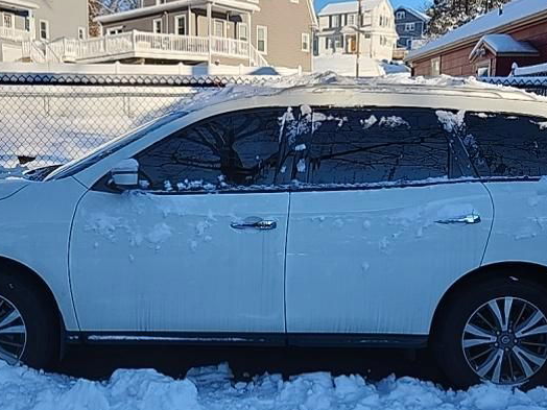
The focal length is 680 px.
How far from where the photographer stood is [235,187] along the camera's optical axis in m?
3.92

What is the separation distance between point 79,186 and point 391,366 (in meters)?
2.25

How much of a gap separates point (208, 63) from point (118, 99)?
13345 millimetres

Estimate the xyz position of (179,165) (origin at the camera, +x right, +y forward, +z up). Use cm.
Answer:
(-56, 398, 23)

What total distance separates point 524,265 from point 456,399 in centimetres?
85

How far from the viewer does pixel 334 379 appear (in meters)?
3.98

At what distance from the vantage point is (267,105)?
4067 millimetres

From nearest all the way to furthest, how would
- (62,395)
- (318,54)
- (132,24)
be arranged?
(62,395), (132,24), (318,54)

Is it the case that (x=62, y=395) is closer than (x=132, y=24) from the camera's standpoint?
Yes

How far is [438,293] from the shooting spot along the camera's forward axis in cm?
388

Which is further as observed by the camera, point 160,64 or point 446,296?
point 160,64

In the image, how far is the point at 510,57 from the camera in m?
20.2

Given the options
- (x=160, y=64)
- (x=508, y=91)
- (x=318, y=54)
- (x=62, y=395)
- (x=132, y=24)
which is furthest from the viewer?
(x=318, y=54)

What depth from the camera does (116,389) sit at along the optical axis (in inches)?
146

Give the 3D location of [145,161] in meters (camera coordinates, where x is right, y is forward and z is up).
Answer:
(-0.75, 3.97, 0.26)

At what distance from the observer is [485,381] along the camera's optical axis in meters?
3.94

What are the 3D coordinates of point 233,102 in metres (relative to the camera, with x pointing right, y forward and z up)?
(-0.24, 4.06, 0.61)

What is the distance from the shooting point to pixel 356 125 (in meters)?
4.05

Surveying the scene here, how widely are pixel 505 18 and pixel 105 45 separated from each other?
20562mm

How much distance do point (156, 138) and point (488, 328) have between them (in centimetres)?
222

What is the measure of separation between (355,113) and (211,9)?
1411 inches

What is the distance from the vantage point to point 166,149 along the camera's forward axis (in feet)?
13.1
